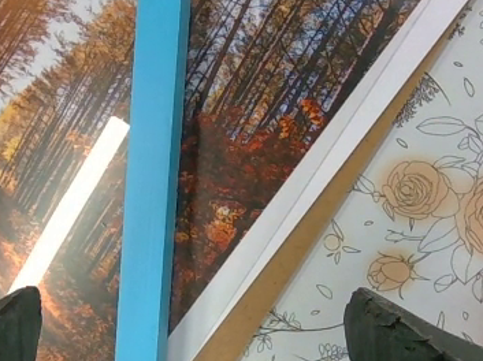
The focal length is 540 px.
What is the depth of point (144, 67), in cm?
23.3
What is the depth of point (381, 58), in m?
0.237
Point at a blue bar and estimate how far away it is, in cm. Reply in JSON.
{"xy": [153, 305], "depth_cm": 24.1}
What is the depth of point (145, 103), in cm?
23.4
